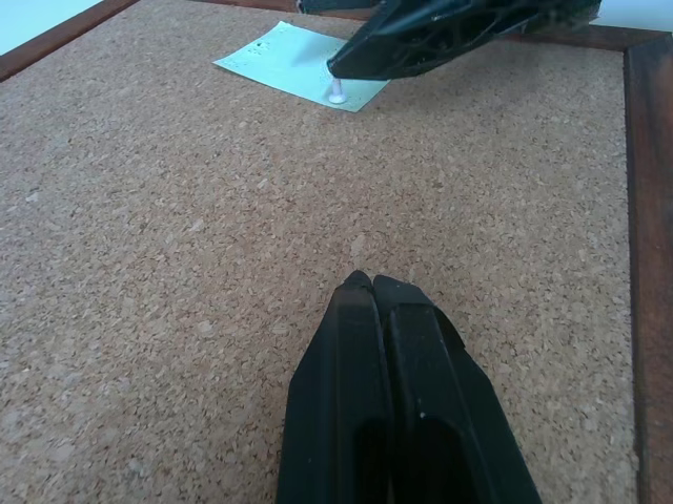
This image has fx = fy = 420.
<question>Depth reading at the point at <7, 249> in metres? Digits only.</question>
<answer>0.123</answer>
<question>Depth reading at the point at <133, 167> in metres? Digits only.</question>
<answer>0.145</answer>
<question>Depth reading at the point at <510, 361> in metres? Digits only.</question>
<answer>0.095</answer>
<question>Depth reading at the point at <260, 299> in metres? Digits only.</question>
<answer>0.108</answer>
